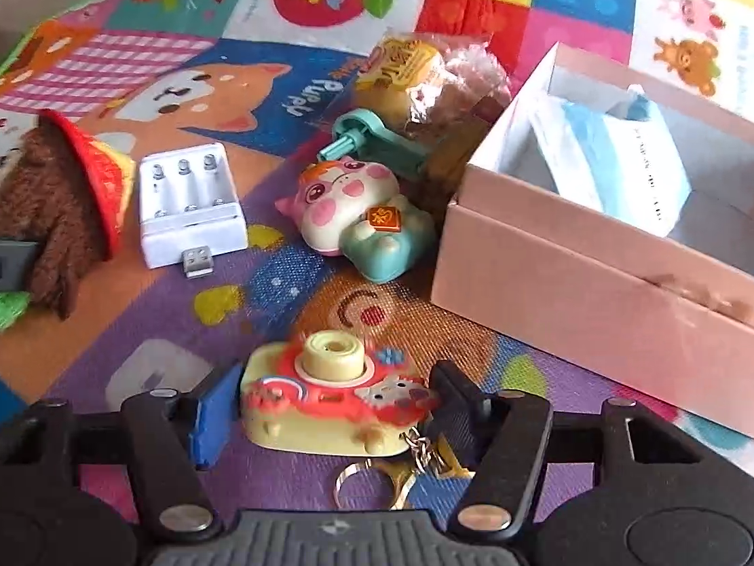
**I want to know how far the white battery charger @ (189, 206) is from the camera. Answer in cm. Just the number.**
22.9

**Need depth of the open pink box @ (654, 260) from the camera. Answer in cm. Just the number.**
13.9

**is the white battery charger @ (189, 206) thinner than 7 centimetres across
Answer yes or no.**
yes

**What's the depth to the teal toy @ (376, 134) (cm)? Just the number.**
27.1

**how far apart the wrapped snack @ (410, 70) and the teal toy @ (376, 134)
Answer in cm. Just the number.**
5.0

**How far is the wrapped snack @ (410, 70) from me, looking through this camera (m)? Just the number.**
0.284

